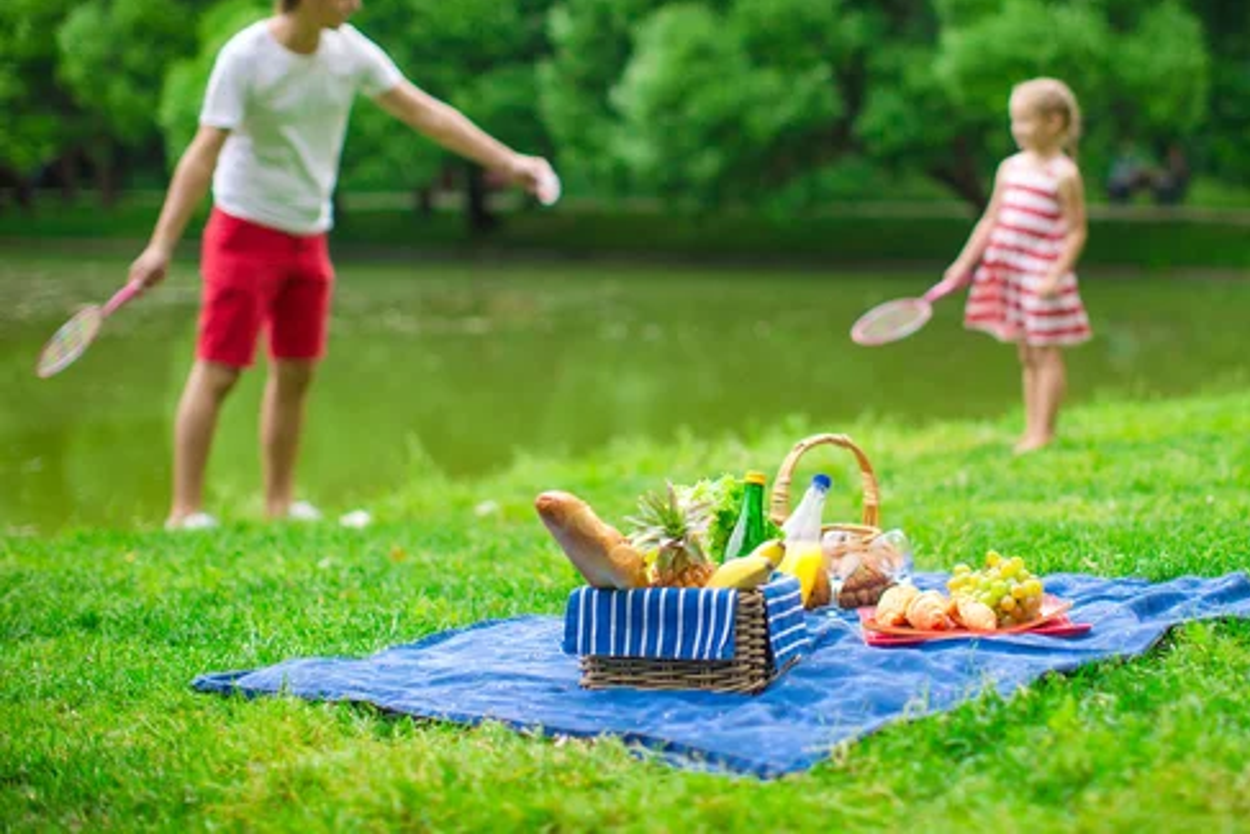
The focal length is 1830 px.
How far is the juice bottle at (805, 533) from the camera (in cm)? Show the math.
Endpoints: (813, 476), (811, 608)
Physical size ≈ 36.9 cm
Apparent size = sqrt((813 - 811)^2 + (608 - 476)^2) = 132 px
Depth = focal length * physical size / apparent size = 1830 * 36.9 / 132 = 511.6 cm
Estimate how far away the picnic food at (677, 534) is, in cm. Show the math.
Endpoints: (671, 481), (671, 586)
Physical size ≈ 25.8 cm
Apparent size = 586 - 481 = 105 px
Depth = focal length * physical size / apparent size = 1830 * 25.8 / 105 = 449.7 cm
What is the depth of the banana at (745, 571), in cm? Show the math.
Endpoints: (706, 583), (775, 564)
Physical size ≈ 17.1 cm
Apparent size = sqrt((775 - 706)^2 + (583 - 564)^2) = 72 px
Depth = focal length * physical size / apparent size = 1830 * 17.1 / 72 = 434.6 cm
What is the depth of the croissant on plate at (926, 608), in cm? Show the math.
Endpoints: (905, 611), (949, 611)
Physical size ≈ 11.5 cm
Apparent size = 949 - 905 = 44 px
Depth = focal length * physical size / apparent size = 1830 * 11.5 / 44 = 478.3 cm
